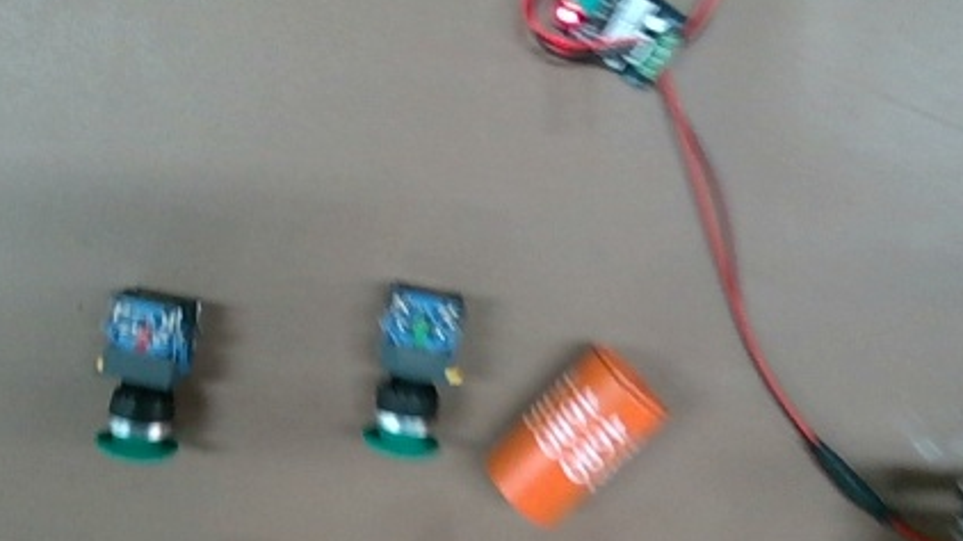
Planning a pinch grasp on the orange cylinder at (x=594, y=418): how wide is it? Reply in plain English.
Close to 4.8 centimetres.
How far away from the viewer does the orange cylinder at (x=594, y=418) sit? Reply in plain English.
That's 39.8 centimetres.
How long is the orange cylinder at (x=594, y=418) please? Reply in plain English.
8.4 centimetres, roughly.
